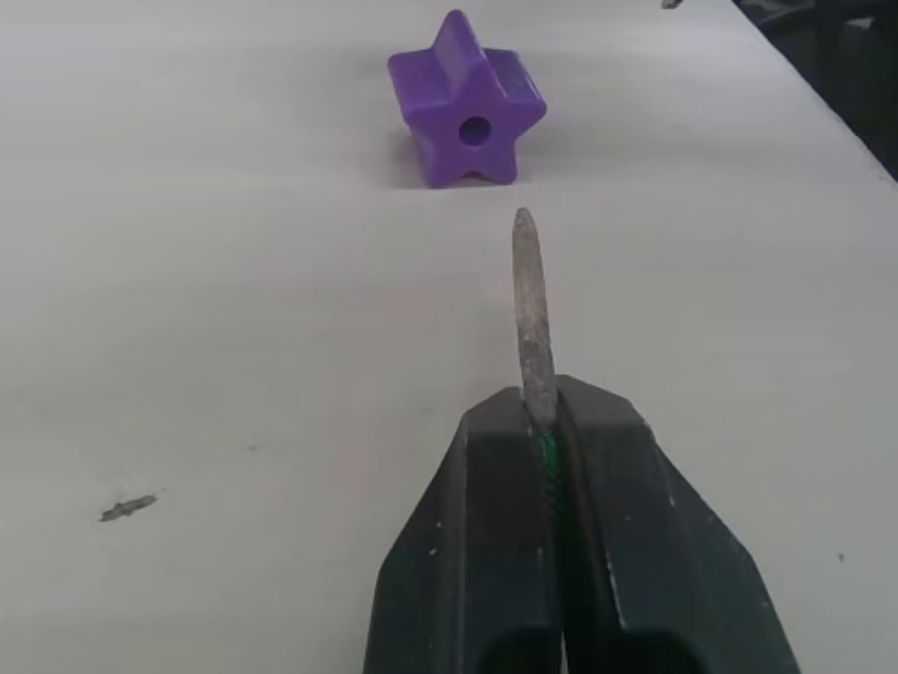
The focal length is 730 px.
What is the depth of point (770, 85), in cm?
23.0
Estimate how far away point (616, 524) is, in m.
0.065
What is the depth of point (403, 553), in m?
0.068
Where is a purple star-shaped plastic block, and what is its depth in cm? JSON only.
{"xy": [467, 98], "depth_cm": 16.1}
